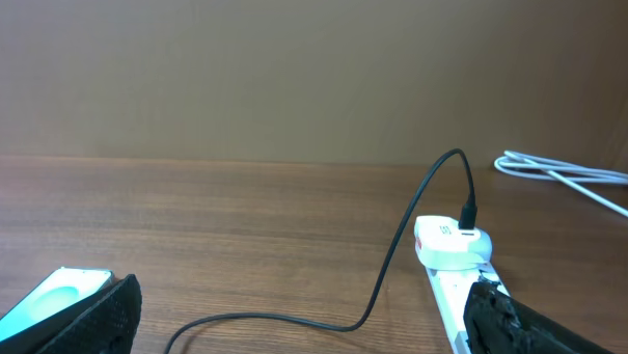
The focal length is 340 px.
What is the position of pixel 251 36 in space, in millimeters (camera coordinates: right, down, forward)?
(-101, -227, 540)

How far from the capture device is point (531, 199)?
53.3 cm

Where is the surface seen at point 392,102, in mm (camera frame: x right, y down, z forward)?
(136, -129, 583)

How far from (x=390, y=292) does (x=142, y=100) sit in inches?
20.72

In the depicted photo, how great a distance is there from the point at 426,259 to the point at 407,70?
337 mm

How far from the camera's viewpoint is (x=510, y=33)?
0.527 metres

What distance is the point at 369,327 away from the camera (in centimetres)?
31.3

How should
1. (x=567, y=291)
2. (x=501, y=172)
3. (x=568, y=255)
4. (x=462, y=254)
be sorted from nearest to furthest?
(x=462, y=254) < (x=567, y=291) < (x=568, y=255) < (x=501, y=172)

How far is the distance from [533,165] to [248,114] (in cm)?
51.4

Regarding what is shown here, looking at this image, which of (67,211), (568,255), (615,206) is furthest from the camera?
(615,206)

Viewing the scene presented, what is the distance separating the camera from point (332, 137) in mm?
616

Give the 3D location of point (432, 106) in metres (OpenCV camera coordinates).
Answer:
(0.204, -0.122, 0.584)

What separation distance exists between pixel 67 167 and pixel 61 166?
0.62 inches

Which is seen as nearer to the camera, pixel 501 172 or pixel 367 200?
pixel 367 200

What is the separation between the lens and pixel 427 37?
1.750 ft

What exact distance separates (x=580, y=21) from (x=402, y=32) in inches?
10.45

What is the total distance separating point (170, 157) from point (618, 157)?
0.824m

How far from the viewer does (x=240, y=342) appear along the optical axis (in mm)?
294

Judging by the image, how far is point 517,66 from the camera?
549 mm

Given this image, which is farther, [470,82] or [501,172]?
[501,172]

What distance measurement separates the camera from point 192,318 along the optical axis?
0.315 metres

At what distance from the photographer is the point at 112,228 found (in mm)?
438

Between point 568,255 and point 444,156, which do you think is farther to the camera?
point 444,156
